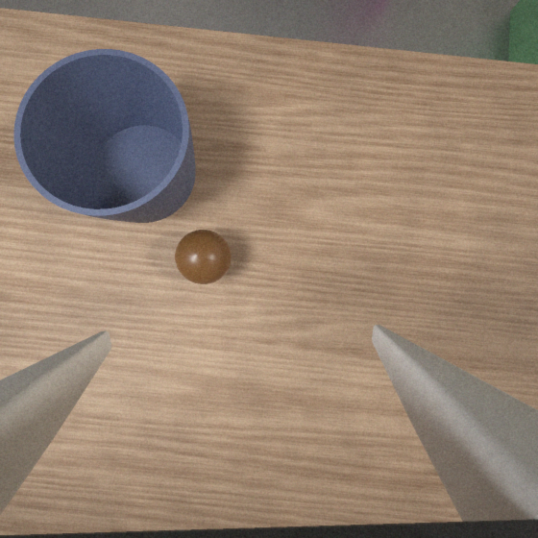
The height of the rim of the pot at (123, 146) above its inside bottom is 65 millimeters.
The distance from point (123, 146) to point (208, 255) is 134 millimeters.
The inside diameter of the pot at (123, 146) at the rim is 103 millimeters.
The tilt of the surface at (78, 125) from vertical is 10 deg.
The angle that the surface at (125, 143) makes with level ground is 0 deg.
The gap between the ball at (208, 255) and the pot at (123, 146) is 24 millimeters.
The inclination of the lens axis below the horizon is 86 deg.
